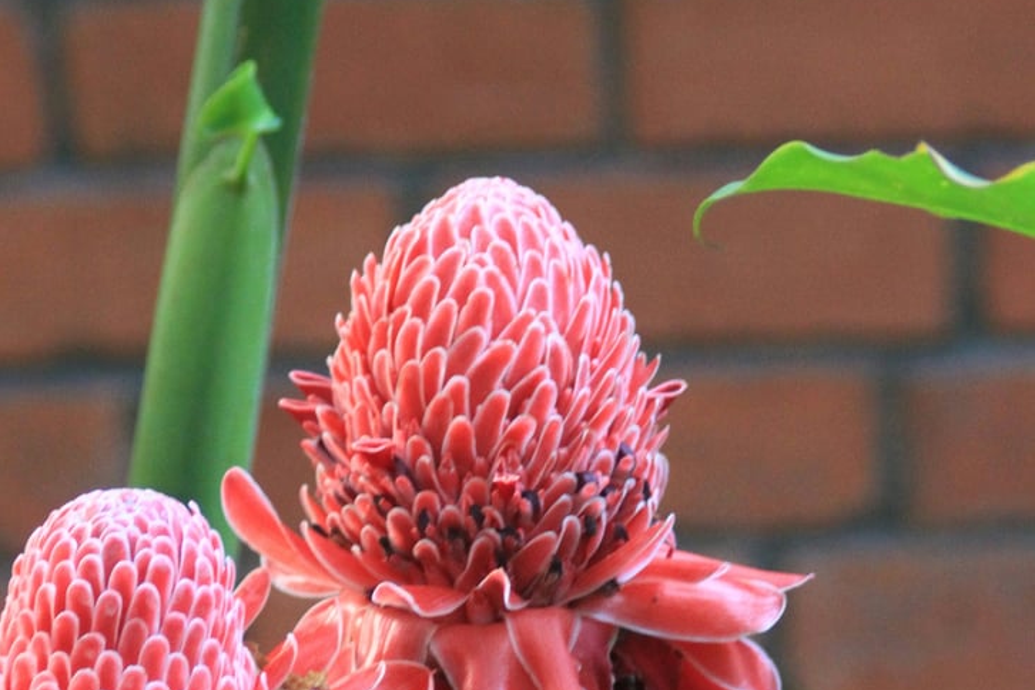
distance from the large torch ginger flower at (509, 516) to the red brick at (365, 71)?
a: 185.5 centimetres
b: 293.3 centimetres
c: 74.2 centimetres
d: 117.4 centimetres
c
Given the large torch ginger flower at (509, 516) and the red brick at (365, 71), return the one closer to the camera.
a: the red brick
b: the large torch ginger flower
b
